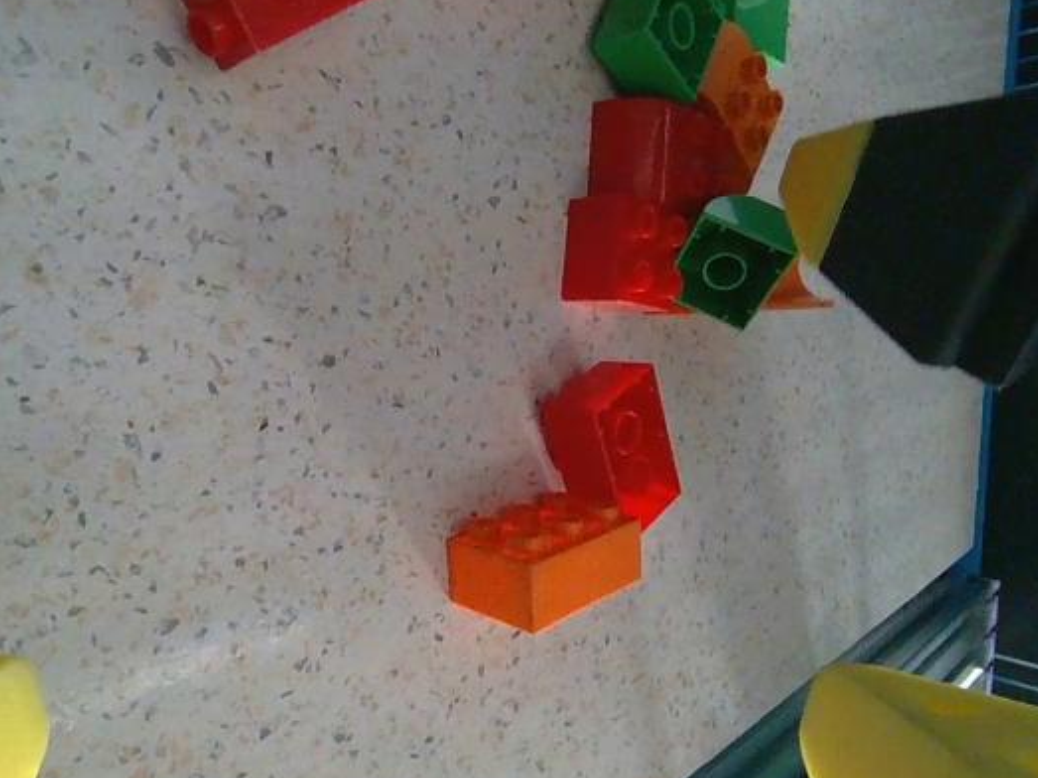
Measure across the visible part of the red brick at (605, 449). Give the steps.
Physical size ≈ 3.8 cm
Edges: (551, 462), (667, 435)
Apparent size = √((667 - 551)² + (462 - 435)²) = 119 px
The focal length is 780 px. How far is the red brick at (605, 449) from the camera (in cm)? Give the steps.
Distance from the camera = focal length · physical size / apparent size = 780 · 3.8 / 119 = 24.9 cm
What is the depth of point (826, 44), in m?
0.34
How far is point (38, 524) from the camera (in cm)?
14.8
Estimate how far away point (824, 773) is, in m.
0.09
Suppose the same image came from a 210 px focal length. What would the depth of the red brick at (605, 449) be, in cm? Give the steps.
Distance from the camera = focal length · physical size / apparent size = 210 · 3.8 / 119 = 6.7 cm
